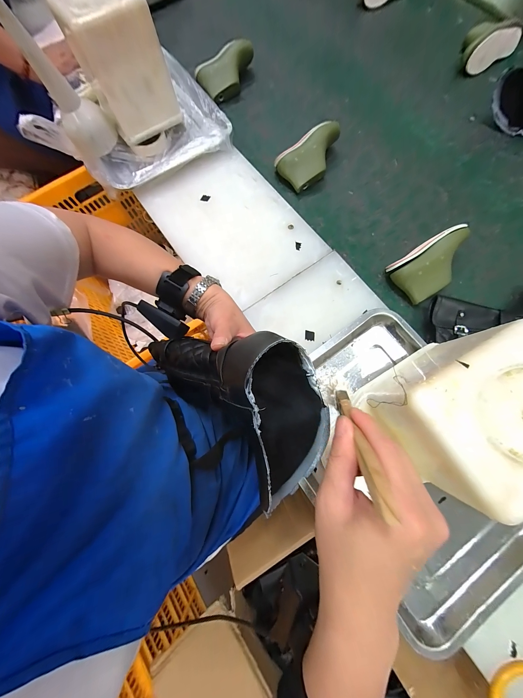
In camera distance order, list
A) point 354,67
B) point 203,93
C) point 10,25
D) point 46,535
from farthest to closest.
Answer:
point 354,67, point 203,93, point 10,25, point 46,535

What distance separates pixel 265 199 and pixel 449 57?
0.724m

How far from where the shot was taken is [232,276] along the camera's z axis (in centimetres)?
43.6

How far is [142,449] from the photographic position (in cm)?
20.2

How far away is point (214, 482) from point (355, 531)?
22.1 cm

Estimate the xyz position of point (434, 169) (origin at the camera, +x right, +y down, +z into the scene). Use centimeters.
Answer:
(38.5, -39.9, 51.8)

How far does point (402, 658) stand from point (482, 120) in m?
1.151

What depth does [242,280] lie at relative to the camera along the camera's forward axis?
435 millimetres

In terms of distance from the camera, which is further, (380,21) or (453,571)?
(380,21)

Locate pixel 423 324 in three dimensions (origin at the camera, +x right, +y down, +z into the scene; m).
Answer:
(0.313, -0.046, 0.449)

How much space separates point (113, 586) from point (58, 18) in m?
0.777

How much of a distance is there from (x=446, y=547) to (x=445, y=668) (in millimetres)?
310

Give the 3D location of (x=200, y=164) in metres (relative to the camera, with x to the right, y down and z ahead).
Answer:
(-0.129, -0.389, 0.490)

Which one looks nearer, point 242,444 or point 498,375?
point 498,375

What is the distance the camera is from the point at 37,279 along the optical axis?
0.208m

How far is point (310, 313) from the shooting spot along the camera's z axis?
41.6 centimetres

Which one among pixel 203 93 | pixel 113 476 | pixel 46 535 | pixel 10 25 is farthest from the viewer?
pixel 203 93

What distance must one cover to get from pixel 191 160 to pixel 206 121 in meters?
0.110

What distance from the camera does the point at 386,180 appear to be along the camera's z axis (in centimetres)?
52.7

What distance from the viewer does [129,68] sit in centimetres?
42.7

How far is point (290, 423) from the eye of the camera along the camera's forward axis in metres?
0.236

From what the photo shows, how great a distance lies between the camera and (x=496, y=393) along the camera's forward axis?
0.206 metres

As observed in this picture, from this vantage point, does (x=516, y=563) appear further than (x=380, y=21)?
No
